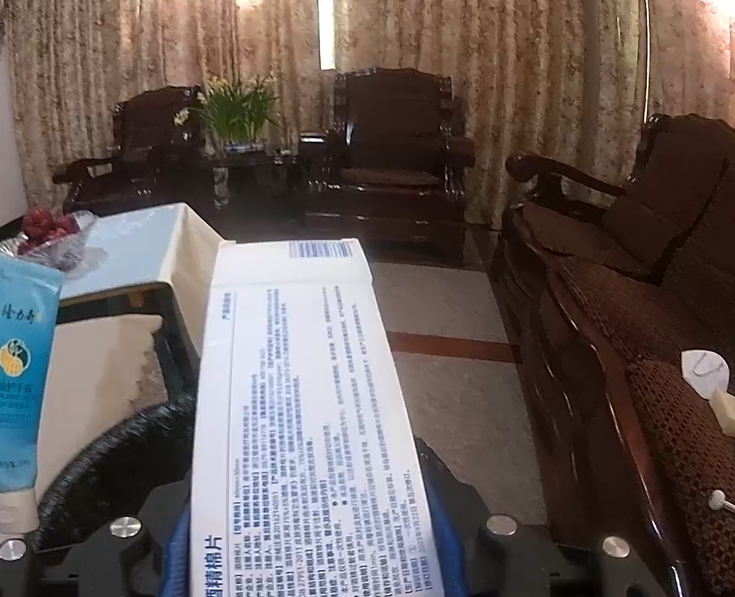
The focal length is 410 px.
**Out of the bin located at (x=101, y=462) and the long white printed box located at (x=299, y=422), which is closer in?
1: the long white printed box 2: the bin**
1

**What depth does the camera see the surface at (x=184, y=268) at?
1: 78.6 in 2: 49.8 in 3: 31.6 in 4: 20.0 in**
3

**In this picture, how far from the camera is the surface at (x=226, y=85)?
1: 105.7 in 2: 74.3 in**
2

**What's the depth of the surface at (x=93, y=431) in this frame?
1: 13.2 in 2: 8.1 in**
1

